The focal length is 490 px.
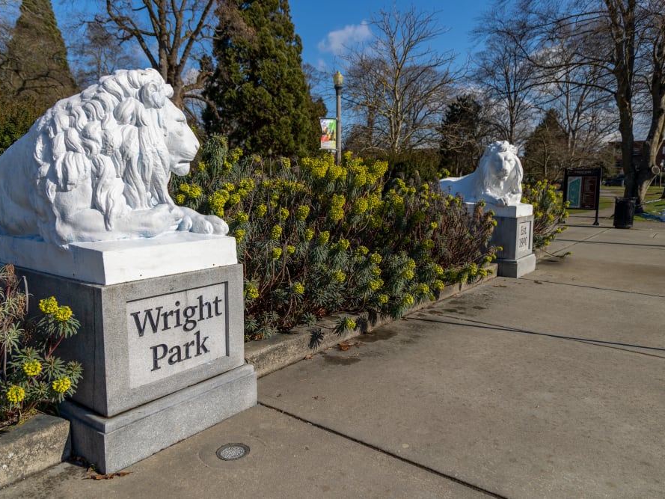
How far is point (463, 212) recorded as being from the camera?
6928mm

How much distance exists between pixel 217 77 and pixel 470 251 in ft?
51.6

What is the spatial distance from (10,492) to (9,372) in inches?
27.2

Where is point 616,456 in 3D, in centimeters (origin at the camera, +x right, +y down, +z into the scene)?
(155, 113, 272)

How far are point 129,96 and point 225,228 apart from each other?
0.97m

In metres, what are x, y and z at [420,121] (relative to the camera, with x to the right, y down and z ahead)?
(4.76, -6.91, 26.74)

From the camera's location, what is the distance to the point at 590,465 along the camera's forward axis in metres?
2.63

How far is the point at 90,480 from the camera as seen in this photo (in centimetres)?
246

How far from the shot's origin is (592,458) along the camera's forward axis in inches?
107

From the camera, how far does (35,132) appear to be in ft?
9.27

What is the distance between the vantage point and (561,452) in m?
2.76

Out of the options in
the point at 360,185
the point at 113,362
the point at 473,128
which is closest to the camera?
the point at 113,362

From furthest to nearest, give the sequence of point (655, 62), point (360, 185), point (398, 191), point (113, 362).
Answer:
point (655, 62), point (398, 191), point (360, 185), point (113, 362)

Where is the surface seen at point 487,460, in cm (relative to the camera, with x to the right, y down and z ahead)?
(83, 114, 267)

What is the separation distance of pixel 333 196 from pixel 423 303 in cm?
182

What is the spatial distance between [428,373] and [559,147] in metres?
36.1

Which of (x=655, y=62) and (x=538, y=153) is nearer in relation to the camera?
(x=655, y=62)

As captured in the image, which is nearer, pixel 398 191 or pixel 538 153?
pixel 398 191

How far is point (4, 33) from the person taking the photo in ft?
59.4

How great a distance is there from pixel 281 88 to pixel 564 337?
618 inches

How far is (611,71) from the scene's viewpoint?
1964 cm

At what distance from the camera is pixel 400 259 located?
16.8ft

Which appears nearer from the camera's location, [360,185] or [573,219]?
[360,185]
